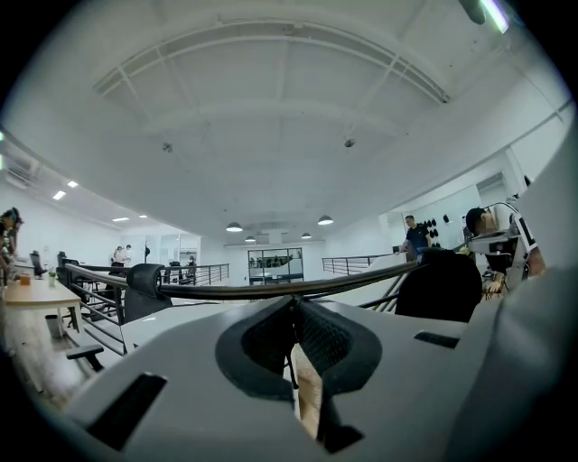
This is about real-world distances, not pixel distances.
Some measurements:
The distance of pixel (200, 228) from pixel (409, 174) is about 619 centimeters.
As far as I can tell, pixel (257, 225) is 643 centimeters from the camera.
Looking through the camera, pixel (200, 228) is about 428 centimeters away.
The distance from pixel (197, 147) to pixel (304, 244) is 627 centimeters.
